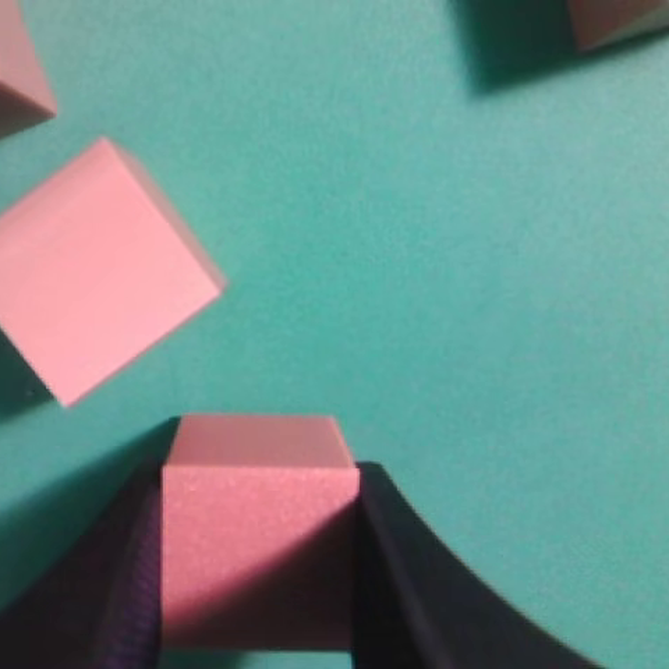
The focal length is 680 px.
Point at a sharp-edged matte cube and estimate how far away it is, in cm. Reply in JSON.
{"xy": [88, 271], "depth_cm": 10.7}
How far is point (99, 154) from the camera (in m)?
0.105
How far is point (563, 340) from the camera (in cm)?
13.8
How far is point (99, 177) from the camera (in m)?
0.106
